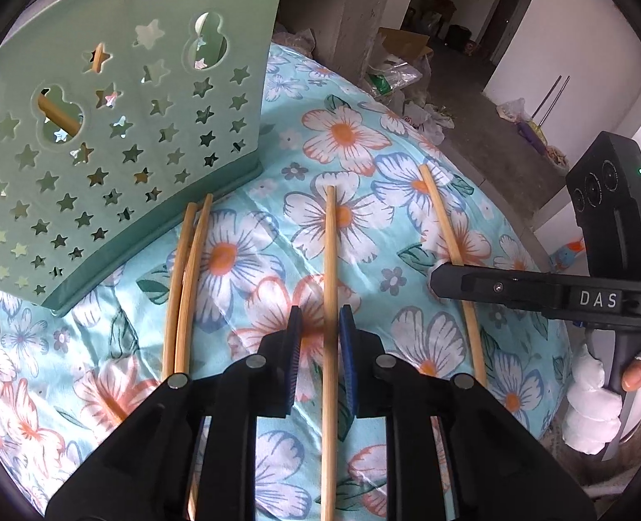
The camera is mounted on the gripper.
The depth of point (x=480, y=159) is 1101 millimeters.
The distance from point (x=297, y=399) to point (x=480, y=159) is 1448 millimeters.
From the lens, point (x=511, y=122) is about 1541 millimeters away.
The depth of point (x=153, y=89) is 61 millimeters.
